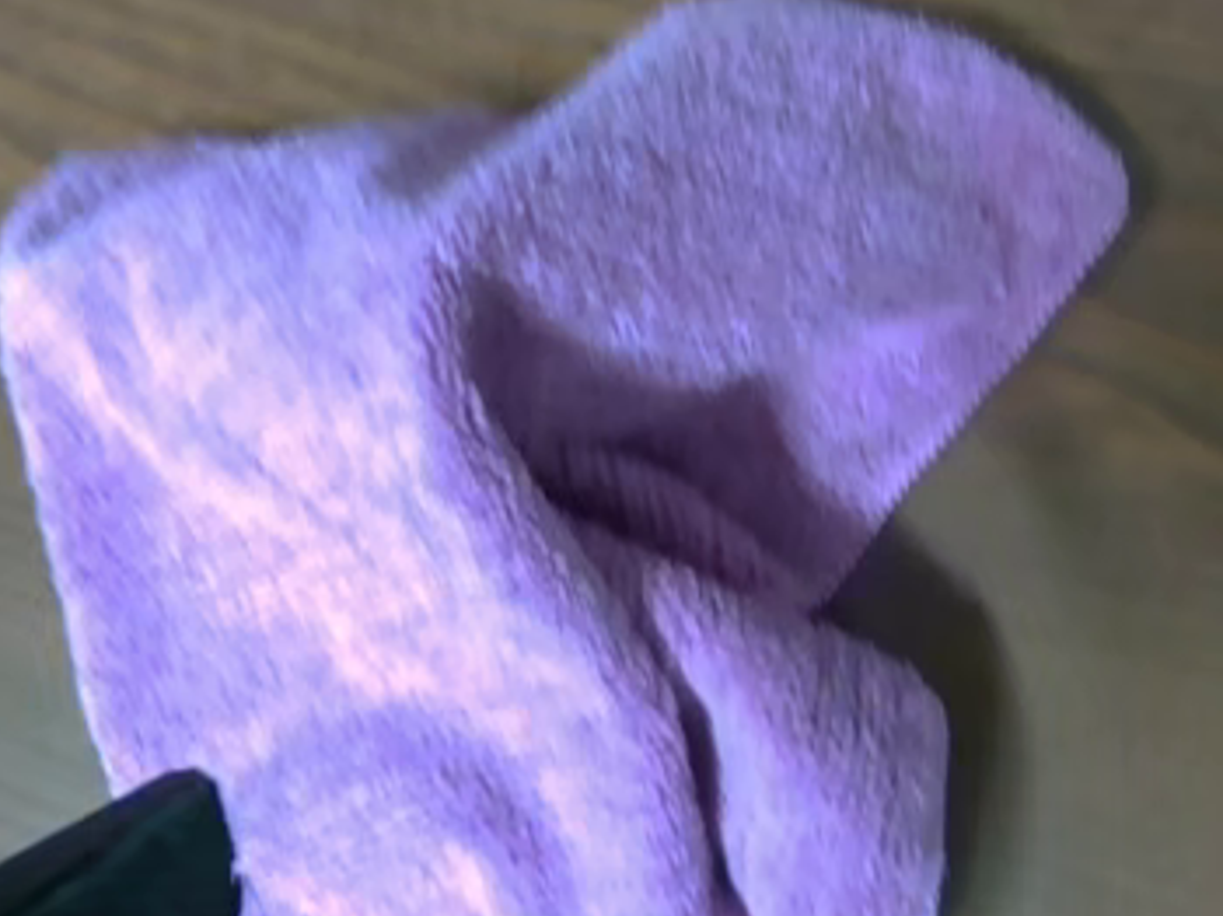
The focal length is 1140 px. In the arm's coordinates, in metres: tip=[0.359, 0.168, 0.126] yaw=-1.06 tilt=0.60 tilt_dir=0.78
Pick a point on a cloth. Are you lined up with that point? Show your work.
Cloth: pixel (410, 515)
Where the gripper would land, going straight down: (859, 721)
Offset right in the picture: about -0.085 m
Offset up in the picture: about 0.037 m
Picture right, in the arm's axes = (cos(yaw), sin(yaw)) = (cos(-1.06), sin(-1.06)) = (0.489, -0.872)
Picture up, in the arm's axes = (-sin(yaw), cos(yaw)) = (0.872, 0.489)
Move = offset right * picture right + offset up * picture up = -0.085 * (0.489, -0.872) + 0.037 * (0.872, 0.489) = (-0.009, 0.092) m
New position = tip + move = (0.359, 0.168) + (-0.009, 0.092) = (0.350, 0.260) m
Length of the move = sqrt((-0.009)^2 + 0.092^2) = 0.092 m
Lined up (within 0.02 m)? 0.092 >= 0.02, so no
